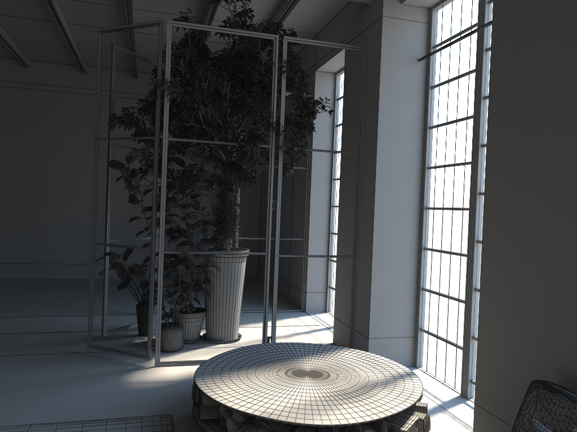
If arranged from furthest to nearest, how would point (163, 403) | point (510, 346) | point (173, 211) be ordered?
point (173, 211)
point (163, 403)
point (510, 346)

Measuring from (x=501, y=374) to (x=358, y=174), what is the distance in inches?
108

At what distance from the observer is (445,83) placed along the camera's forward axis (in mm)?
4945

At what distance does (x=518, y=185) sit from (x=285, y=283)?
6.19 metres

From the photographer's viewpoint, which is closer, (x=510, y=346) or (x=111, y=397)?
(x=510, y=346)

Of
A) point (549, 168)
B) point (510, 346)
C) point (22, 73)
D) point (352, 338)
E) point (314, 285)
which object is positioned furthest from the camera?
point (22, 73)

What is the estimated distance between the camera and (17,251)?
388 inches

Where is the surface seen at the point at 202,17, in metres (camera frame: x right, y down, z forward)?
(-1.24, -2.87, 7.22)

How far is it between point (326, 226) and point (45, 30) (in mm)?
5511

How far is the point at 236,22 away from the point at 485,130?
286 cm

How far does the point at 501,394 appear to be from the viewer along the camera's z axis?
3212 mm

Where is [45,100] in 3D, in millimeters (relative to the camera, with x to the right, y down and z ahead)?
(-4814, -2287, 9917)

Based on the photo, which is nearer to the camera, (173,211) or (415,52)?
(415,52)

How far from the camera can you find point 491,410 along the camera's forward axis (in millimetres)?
3305

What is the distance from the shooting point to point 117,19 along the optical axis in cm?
742

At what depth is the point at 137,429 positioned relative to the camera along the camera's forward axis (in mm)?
3551

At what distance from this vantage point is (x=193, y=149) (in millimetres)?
4837

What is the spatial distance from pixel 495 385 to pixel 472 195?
175cm

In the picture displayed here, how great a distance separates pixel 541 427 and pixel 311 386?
59.7 inches

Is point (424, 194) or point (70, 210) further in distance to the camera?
point (70, 210)

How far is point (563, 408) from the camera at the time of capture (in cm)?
250

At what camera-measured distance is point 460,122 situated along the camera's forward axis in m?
4.69

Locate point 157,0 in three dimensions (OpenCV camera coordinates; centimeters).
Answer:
(-175, -288, 668)
